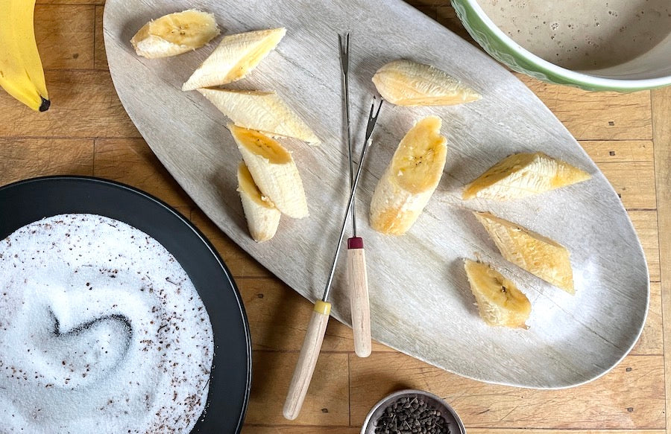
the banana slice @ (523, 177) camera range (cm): 63.1
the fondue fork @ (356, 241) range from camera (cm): 64.0
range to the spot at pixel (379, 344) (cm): 68.1
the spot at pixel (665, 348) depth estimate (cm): 68.7
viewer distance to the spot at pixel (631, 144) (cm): 68.5
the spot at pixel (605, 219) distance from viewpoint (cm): 65.9
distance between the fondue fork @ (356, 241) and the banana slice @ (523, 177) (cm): 13.1
